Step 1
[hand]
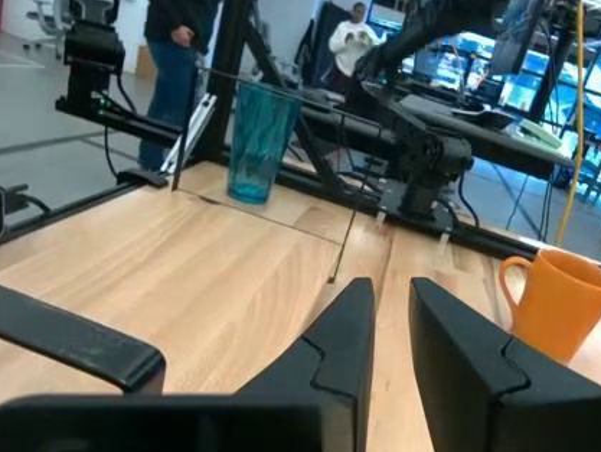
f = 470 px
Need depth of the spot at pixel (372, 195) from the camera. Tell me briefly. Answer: Roughly 785 mm.
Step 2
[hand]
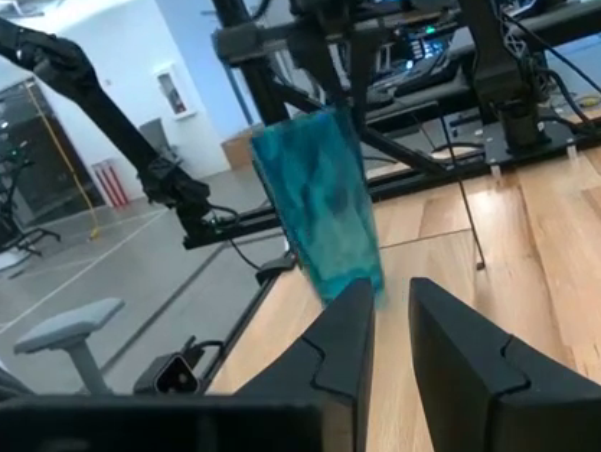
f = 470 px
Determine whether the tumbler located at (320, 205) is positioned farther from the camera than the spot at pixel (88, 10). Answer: No.
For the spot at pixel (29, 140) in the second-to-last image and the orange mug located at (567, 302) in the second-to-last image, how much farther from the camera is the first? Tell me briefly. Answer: By about 2544 mm.
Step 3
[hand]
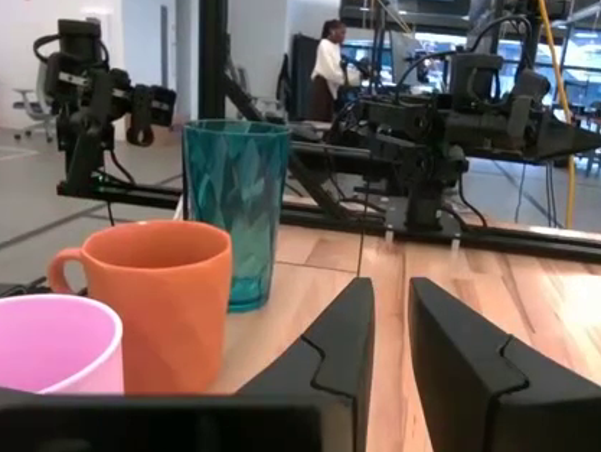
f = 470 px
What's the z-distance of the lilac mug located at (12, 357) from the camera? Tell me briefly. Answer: Around 238 mm.
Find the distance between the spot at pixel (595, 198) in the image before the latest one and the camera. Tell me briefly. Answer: Around 494 mm.
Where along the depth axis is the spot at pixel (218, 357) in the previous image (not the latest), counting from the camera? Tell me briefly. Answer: It's 517 mm away.
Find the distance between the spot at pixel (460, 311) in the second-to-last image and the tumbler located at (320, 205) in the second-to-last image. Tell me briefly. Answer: Looks like 285 mm.
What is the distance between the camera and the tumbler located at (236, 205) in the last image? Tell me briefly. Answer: The camera is 390 mm from the tumbler located at (236, 205) in the last image.
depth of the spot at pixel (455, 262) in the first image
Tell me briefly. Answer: It's roughly 657 mm from the lens.
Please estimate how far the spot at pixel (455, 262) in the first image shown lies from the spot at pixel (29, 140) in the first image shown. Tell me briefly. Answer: Somewhere around 3033 mm.
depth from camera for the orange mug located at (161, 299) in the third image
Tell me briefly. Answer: 267 mm, roughly.
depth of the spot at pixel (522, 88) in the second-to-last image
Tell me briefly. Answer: It's 608 mm away.
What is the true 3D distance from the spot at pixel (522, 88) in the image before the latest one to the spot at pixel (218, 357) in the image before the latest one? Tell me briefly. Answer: My estimate is 520 mm.
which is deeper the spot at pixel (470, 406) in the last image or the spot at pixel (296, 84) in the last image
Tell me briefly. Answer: The spot at pixel (296, 84) in the last image is further away.
